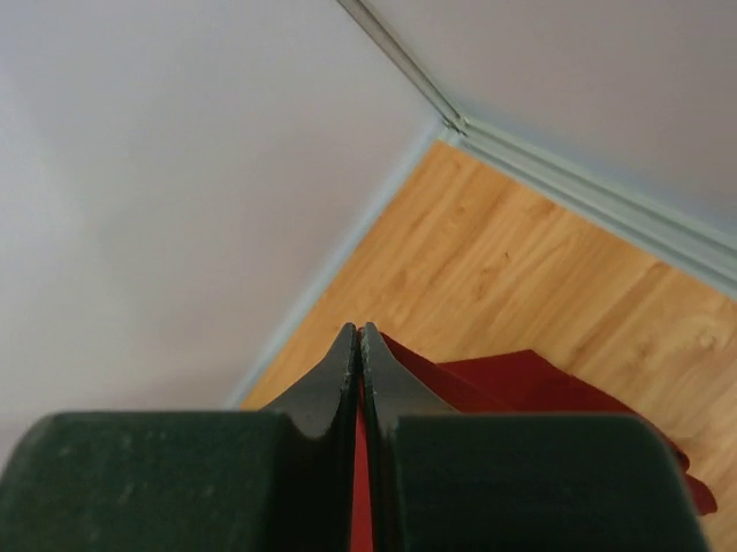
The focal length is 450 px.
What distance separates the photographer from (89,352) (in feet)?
2.43

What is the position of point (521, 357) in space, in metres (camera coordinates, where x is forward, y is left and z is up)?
(0.600, -0.213, -0.112)

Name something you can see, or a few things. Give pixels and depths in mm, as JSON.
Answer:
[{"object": "maroon cloth", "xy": [518, 385], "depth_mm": 585}]

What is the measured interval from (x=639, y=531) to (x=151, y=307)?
2.699 ft

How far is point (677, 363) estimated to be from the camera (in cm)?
49.6

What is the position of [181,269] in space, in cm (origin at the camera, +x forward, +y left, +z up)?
(74.7, 30.6, 0.7)

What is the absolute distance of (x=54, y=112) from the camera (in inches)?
21.34

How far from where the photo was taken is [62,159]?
0.57 metres

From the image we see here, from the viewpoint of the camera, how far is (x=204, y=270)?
0.77m

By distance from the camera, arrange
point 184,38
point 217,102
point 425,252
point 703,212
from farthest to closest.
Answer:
point 425,252 → point 217,102 → point 184,38 → point 703,212

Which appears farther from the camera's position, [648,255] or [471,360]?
[471,360]

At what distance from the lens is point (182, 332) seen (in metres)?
0.82

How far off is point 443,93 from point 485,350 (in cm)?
45.8

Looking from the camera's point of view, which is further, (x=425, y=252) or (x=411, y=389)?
(x=425, y=252)

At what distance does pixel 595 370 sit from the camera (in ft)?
1.79

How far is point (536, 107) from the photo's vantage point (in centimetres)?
59.5

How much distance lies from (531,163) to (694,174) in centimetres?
26.8

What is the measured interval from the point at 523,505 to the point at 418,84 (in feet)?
2.71
